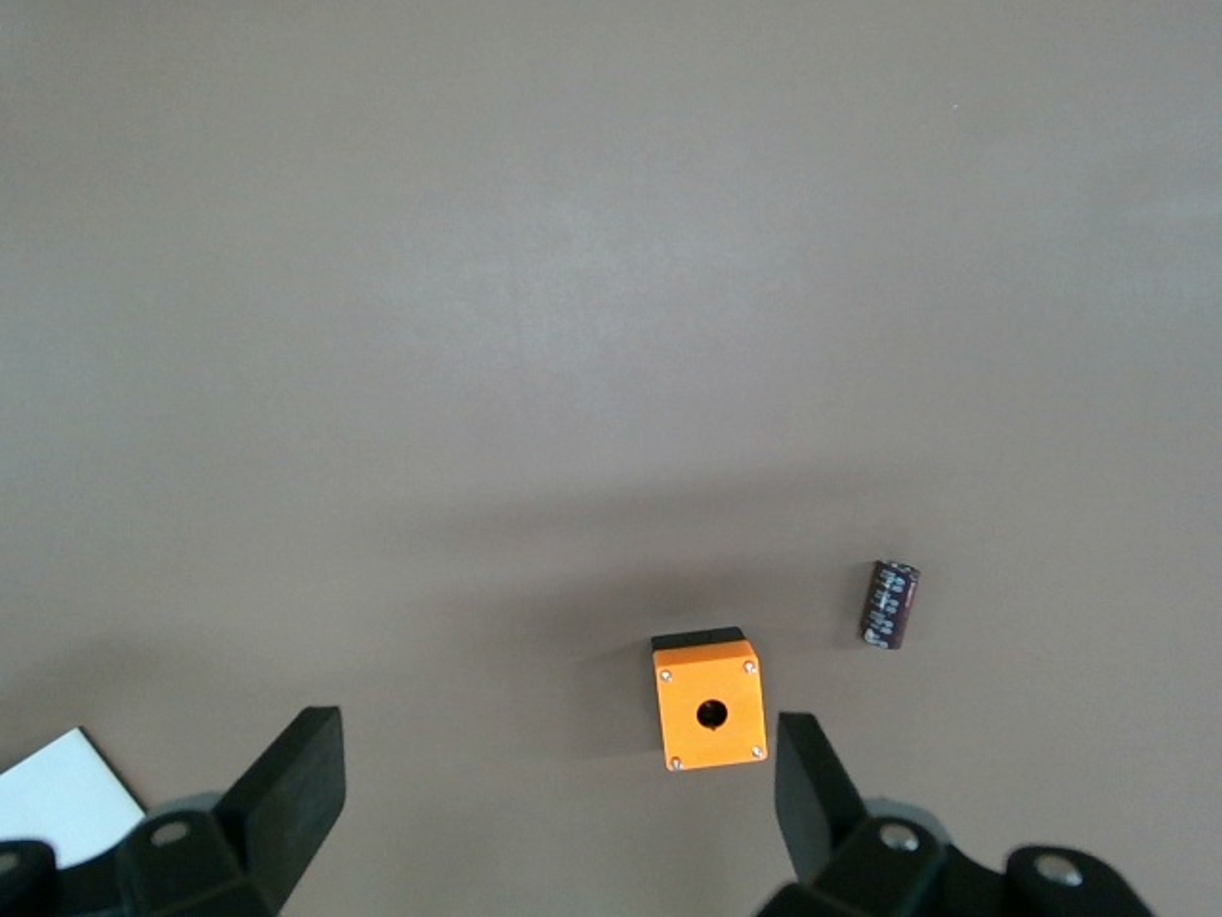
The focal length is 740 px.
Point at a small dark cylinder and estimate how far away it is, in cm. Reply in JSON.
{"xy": [890, 604], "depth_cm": 55.0}
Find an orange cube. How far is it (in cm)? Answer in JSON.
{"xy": [709, 705], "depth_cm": 54.1}
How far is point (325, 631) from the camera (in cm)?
56.9
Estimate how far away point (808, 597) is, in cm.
57.2
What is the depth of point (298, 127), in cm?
52.5
